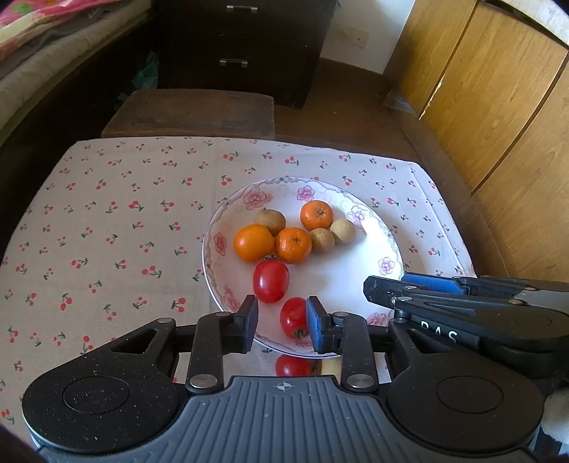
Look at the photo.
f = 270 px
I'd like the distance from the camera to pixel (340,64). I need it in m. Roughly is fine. Approximately 1.08 m.
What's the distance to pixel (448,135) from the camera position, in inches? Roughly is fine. It's roughly 30 in from the lens.
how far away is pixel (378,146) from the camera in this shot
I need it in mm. About 909 mm.
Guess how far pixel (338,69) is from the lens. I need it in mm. 1102 mm, roughly.
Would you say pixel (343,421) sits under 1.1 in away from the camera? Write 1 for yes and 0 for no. 0
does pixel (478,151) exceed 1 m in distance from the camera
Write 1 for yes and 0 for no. 0
